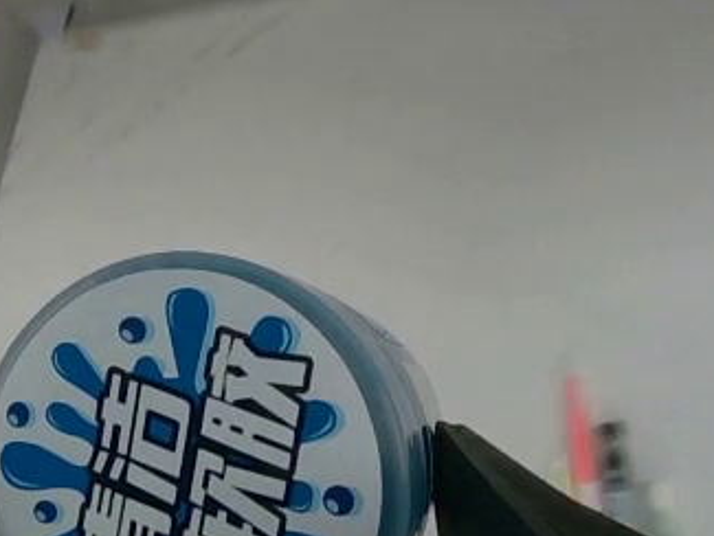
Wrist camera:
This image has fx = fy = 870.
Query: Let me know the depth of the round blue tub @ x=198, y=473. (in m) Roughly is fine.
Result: 0.11 meters
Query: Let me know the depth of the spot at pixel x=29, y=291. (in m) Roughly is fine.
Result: 0.57 meters
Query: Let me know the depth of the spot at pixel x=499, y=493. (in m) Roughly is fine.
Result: 0.11 meters
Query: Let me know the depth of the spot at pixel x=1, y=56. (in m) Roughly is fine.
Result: 0.67 meters
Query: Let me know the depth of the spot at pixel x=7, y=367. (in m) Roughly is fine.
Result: 0.12 meters
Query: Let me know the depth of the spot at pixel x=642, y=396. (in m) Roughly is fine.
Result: 0.36 meters
